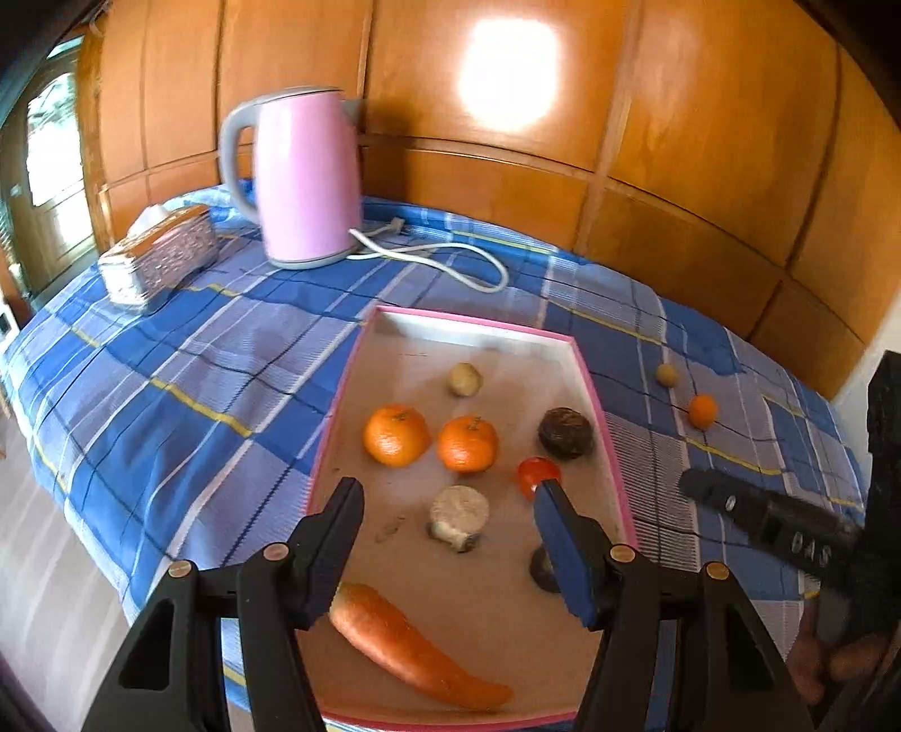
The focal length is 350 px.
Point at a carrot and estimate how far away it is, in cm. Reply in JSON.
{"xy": [377, 629], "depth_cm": 12.6}
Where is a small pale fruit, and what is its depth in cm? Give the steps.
Pixel: (464, 379)
Opposite edges: (465, 362), (465, 396)
Span in pixels = 396 - 362 = 34 px
Physical span ~ 2.6 cm
Depth = focal length * physical span / span in pixels = 350 * 2.6 / 34 = 26.8 cm
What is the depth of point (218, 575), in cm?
6.4
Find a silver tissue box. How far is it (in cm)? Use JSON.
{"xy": [186, 232], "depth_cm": 34.4}
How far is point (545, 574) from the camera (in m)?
0.17
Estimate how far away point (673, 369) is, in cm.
33.0
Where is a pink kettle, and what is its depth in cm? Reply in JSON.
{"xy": [304, 128], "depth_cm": 28.6}
